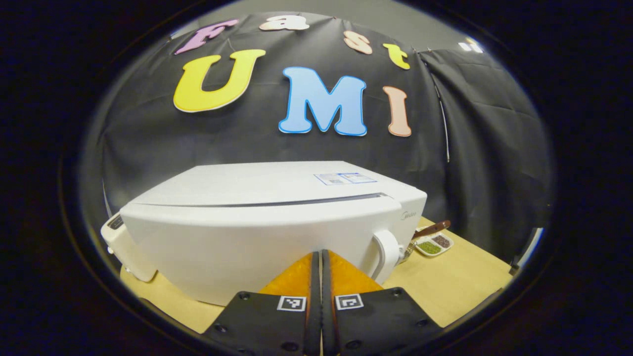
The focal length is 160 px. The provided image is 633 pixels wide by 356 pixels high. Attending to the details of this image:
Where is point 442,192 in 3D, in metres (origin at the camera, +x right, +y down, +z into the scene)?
(0.823, 0.079, 0.787)

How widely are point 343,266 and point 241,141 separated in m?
0.498

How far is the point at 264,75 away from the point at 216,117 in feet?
0.778

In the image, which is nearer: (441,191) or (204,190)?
(204,190)

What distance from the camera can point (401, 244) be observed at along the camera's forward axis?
214 mm

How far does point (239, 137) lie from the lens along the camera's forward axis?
45.6 centimetres

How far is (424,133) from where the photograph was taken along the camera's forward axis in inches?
28.44

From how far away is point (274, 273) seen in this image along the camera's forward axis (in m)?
0.139

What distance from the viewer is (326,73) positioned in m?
0.499

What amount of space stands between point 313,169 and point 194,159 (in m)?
0.419

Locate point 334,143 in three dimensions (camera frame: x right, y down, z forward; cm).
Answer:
(6.8, -16.2, 57.8)

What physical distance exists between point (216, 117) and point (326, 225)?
51.4 centimetres

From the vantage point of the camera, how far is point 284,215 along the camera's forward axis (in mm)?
128

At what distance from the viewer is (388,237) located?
0.489 feet

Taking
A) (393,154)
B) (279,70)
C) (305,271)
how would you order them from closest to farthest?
1. (305,271)
2. (279,70)
3. (393,154)

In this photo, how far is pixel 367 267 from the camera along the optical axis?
17.5 cm

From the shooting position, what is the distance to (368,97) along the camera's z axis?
590 millimetres

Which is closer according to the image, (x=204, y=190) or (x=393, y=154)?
(x=204, y=190)

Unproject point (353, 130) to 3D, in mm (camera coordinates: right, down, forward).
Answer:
(149, -230, 590)

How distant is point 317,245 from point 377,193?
103mm

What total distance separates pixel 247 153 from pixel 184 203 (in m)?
0.390

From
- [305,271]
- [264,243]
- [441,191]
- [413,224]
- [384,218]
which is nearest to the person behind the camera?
[305,271]
